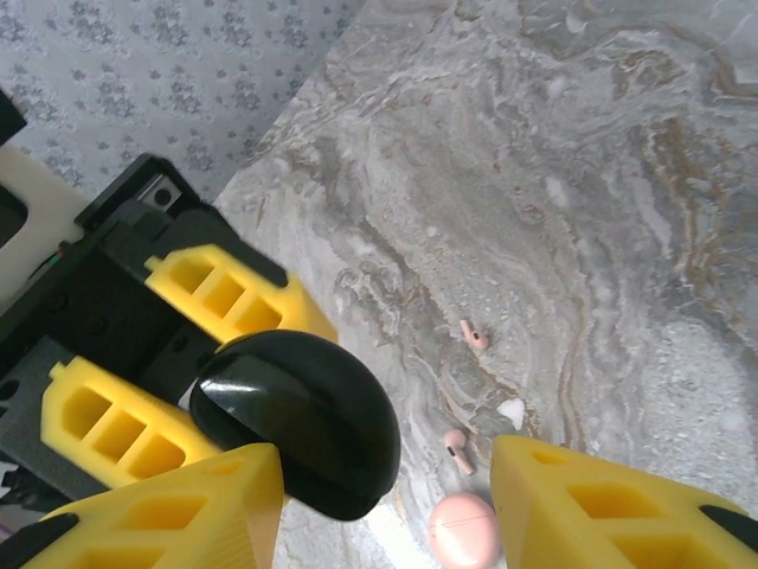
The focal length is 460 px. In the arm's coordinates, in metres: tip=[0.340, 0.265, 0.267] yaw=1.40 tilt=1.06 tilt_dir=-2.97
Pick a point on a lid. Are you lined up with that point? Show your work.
Lid: pixel (302, 415)
Spot straight below the gripper: (386, 459)
Offset right in the image ≈ -0.010 m
Offset up in the image ≈ 0.007 m
Image right, in the arm's axes = (cos(yaw), sin(yaw)) = (cos(1.40), sin(1.40)) = (0.170, 0.985)
Image up, in the arm's axes = (-sin(yaw), cos(yaw)) = (-0.985, 0.170)
Move = offset right × image right + offset up × image up = -0.010 × (0.170, 0.985) + 0.007 × (-0.985, 0.170) = (-0.009, -0.009) m
New position = tip + move = (0.340, 0.265) + (-0.009, -0.009) = (0.331, 0.256) m
Distance to move = √((-0.009)² + (-0.009)²) = 0.013 m
Lined up (within 0.02 m)? 0.013 < 0.02, so yes
